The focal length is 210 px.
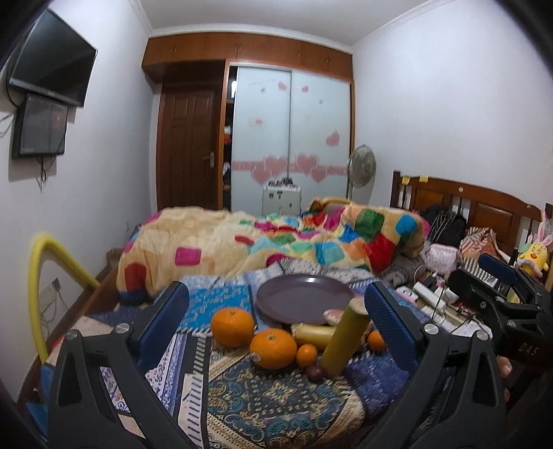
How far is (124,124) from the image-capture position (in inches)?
60.59

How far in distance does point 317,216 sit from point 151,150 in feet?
7.892

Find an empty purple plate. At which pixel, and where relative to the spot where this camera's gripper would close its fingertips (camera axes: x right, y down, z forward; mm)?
(306, 301), offset (58, 121, 272)

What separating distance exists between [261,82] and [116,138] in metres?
1.617

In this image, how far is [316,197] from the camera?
2397mm

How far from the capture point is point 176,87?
7.367 ft

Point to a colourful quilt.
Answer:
[277, 242]

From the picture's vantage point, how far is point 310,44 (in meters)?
1.904

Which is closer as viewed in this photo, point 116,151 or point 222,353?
point 222,353

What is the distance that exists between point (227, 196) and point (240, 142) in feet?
1.975

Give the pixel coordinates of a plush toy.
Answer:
(534,257)

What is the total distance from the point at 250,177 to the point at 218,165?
0.365 meters

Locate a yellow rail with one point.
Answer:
(34, 277)

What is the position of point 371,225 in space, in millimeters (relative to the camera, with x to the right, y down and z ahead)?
(413, 12, 868)

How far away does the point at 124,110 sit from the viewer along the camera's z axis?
1469 millimetres

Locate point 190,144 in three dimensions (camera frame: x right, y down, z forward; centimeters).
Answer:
(-113.9, -104.0, 251.0)

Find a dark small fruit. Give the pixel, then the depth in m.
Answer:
(316, 374), 0.214 m

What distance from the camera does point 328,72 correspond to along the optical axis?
80.78 inches

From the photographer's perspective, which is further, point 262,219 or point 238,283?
point 262,219

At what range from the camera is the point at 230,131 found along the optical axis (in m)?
2.123

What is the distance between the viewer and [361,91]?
2.034 metres
